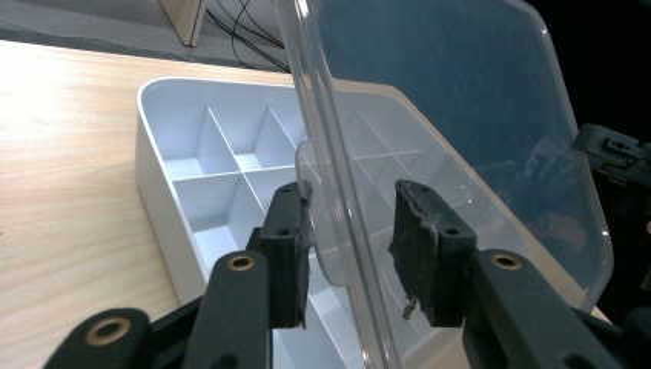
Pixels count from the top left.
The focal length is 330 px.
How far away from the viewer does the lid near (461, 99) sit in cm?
20.8 centimetres
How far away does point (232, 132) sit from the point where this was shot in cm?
30.7 centimetres
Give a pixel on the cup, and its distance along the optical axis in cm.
No cup in this image
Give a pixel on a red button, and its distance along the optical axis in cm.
Red button not visible
